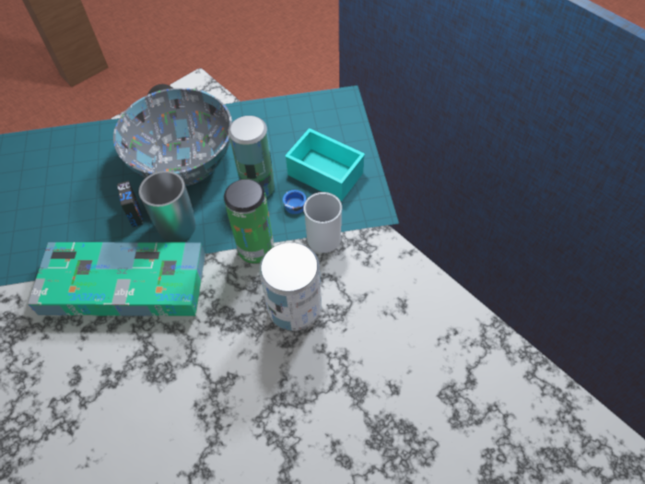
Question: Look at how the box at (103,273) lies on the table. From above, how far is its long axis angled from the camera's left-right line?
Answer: 1 deg

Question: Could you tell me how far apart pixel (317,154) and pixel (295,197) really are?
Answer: 9.4cm

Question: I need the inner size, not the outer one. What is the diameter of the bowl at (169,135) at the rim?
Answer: 17.2cm

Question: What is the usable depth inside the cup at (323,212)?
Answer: 7.0cm

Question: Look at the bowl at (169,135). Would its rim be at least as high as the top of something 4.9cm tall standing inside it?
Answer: yes

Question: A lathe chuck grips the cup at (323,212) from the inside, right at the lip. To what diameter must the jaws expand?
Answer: 4.9cm

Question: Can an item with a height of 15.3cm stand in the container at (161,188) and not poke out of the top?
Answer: no

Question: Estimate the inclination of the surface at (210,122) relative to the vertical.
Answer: 30 deg

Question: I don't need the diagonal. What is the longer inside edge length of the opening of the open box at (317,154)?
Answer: 9.3cm

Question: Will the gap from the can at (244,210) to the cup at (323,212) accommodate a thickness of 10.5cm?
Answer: no

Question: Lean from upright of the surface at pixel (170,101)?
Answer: 18 deg

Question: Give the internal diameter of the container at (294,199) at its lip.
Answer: 2.9cm

